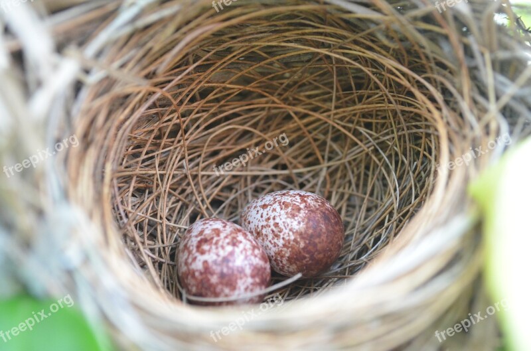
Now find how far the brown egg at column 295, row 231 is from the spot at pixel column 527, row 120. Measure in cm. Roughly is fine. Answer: My estimate is 5 cm.
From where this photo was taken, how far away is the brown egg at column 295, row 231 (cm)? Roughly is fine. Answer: The depth is 12 cm.
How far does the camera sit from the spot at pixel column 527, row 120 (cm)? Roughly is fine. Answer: Roughly 11 cm.
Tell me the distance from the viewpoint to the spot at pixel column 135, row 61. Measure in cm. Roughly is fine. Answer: The spot at pixel column 135, row 61 sits about 11 cm away.
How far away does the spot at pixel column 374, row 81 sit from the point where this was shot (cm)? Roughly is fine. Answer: I'd say 13 cm.
